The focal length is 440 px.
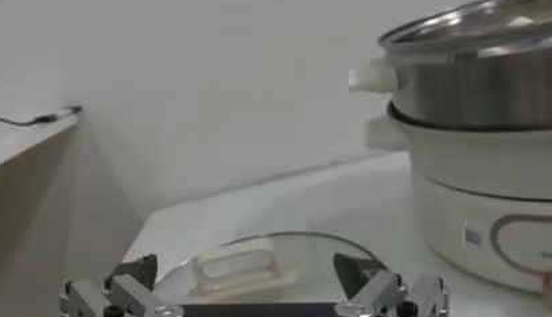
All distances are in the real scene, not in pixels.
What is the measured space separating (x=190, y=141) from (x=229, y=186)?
10.8 cm

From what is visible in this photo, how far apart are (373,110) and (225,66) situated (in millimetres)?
261

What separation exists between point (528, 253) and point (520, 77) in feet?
0.444

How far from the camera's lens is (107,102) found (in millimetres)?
758

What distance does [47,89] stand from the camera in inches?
29.53

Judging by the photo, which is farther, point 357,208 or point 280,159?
point 280,159

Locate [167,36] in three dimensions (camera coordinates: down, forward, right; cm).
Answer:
(-20.4, 72.6, -18.3)

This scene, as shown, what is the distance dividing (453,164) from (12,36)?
0.728 meters

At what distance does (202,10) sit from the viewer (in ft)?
2.341

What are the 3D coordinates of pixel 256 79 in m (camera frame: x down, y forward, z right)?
(-0.133, 0.749, -0.035)

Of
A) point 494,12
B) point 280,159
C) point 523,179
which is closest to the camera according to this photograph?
point 523,179

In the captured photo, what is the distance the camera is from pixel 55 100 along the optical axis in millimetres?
756

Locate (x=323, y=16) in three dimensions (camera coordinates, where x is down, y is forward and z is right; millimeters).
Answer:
(-227, 719, 74)

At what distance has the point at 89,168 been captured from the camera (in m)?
0.794

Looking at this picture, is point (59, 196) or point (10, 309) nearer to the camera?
point (59, 196)

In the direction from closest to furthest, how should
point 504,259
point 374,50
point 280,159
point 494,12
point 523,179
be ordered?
point 523,179, point 504,259, point 494,12, point 374,50, point 280,159

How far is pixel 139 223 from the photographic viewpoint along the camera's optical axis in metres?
0.829

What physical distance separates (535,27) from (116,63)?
0.627 m

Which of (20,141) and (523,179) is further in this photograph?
(20,141)

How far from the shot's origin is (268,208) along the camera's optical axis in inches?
26.84

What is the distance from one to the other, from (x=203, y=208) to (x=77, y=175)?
0.866 ft

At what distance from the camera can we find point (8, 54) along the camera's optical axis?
732 mm

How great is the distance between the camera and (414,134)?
410 millimetres
